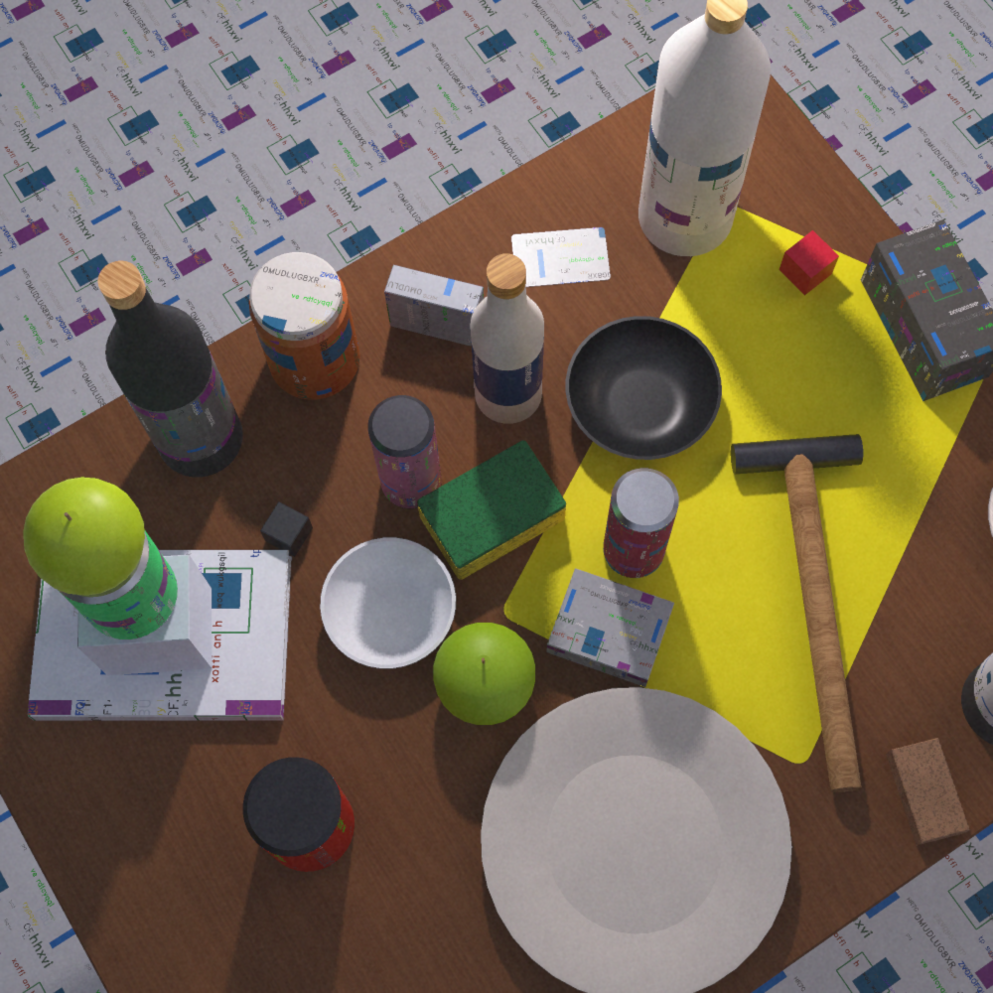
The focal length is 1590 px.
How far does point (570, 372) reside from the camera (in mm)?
1383

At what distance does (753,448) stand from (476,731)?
339mm

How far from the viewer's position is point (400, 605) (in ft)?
4.418

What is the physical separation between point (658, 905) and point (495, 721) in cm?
19.5

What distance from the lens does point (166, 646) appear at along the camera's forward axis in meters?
1.241

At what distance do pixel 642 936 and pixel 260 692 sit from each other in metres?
0.366

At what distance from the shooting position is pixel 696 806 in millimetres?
1287

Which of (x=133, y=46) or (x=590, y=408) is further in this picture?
(x=133, y=46)

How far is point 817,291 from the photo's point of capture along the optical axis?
1.444m

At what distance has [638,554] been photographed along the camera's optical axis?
1.288 meters

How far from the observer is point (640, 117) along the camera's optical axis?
1.507 m

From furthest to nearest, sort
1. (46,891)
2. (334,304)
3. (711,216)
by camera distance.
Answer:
1. (46,891)
2. (711,216)
3. (334,304)

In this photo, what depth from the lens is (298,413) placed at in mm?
1411

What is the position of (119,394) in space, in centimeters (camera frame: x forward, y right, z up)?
(229.1, -54.4, 14.7)

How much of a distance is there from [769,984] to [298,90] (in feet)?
4.839

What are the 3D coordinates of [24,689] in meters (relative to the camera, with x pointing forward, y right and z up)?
(1.331, -0.396, -0.162)
